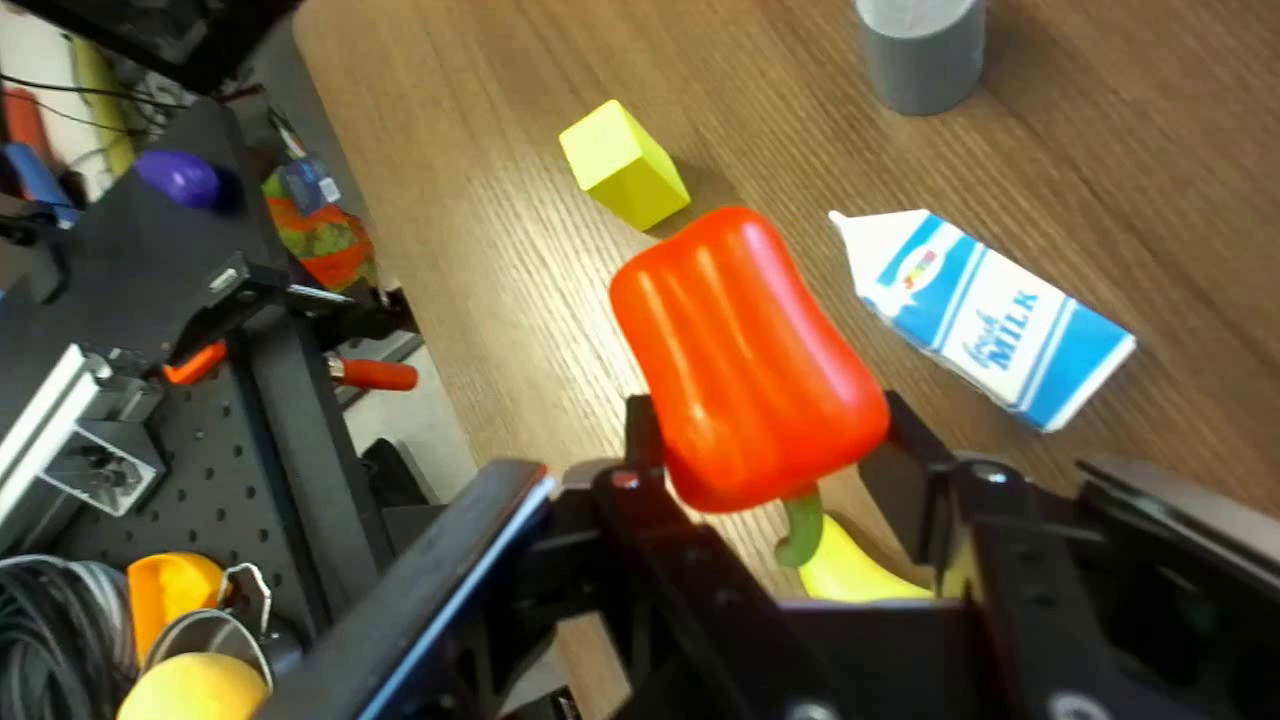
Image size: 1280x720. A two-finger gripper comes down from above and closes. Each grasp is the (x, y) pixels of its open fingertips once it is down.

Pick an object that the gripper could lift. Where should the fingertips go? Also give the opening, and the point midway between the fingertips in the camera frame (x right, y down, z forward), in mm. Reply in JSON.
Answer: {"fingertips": [[169, 211], [204, 140]], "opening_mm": 50, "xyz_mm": [-283, -116, 455]}

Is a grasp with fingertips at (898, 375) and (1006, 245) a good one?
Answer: Yes

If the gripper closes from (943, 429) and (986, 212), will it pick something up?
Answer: Yes

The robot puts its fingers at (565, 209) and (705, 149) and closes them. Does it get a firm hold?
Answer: Yes

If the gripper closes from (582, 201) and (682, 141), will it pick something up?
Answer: Yes

